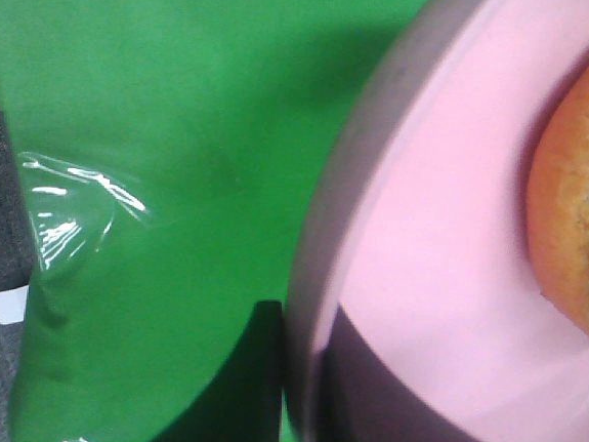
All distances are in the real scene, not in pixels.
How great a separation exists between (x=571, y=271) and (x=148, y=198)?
154 mm

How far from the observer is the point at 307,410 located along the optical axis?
93mm

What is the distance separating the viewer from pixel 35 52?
0.571ft

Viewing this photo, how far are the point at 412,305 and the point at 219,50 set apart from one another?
0.447 ft

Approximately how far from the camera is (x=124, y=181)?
203mm

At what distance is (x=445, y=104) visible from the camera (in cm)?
10.8

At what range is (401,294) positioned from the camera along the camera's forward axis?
0.413 ft

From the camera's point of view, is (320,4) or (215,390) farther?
(320,4)

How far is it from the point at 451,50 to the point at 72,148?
154 millimetres

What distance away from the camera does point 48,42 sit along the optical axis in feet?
0.576

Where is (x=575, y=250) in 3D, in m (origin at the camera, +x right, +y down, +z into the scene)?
(0.071, 0.007, 0.133)

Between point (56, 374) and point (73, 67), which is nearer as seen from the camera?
point (73, 67)

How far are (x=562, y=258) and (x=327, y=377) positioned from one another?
0.082 meters

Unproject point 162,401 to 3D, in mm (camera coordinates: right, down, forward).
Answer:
(-62, 84, 242)

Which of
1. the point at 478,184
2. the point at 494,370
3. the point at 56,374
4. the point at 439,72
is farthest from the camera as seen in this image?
the point at 56,374

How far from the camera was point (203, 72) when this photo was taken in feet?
0.685

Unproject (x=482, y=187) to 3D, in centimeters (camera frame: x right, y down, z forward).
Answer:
(4.7, -0.8, 12.9)

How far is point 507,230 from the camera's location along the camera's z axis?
141 mm

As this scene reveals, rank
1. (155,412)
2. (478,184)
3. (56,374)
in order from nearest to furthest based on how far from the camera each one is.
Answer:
1. (478,184)
2. (56,374)
3. (155,412)

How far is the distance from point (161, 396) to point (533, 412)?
0.157 metres

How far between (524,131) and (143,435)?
20.8 cm

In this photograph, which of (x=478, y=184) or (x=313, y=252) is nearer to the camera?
(x=313, y=252)

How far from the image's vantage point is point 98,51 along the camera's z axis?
0.185 meters
